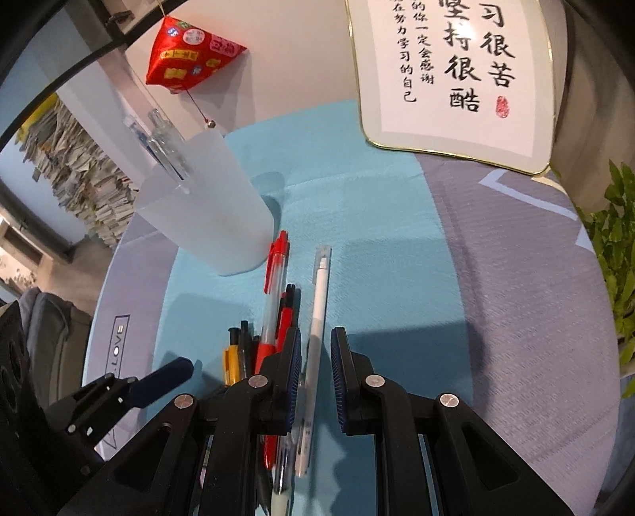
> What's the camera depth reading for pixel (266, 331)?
roughly 6.0 inches
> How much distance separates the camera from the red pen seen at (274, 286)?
roughly 6.6 inches
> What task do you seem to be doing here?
I seem to be picking up pens from the table, perhaps to put them in the cup.
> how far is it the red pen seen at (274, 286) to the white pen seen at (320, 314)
roughly 1.5 inches
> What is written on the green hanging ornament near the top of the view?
The hanging ornament is red rather than green, and it has gold markings that I can't read clearly.
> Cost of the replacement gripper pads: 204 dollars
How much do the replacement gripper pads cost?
The replacement gripper pads cost 204 dollars.
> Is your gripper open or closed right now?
The gripper is open, with a gap between its two jaws.
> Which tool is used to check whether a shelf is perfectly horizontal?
A spirit level
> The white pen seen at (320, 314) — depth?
roughly 6.0 inches
